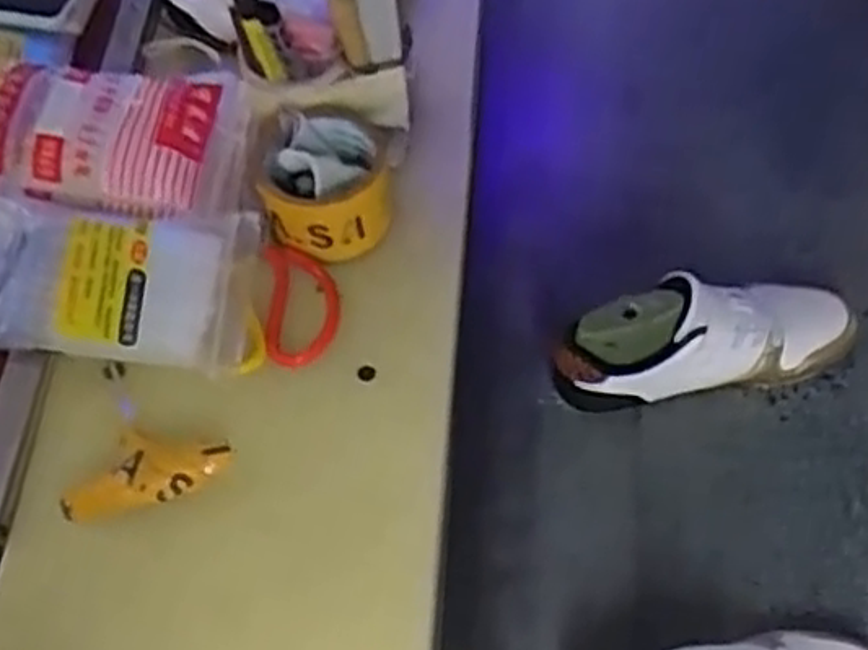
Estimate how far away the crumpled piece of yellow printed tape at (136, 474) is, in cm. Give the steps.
Endpoints: (59, 500), (232, 454)
Real span: about 11.2 cm
Span in the image = sqrt((232 - 59)^2 + (500 - 454)^2) = 179 px
Focal length: about 1060 px
Distance from the camera = focal length * real span / span in the image = 1060 * 11.2 / 179 = 66.3 cm
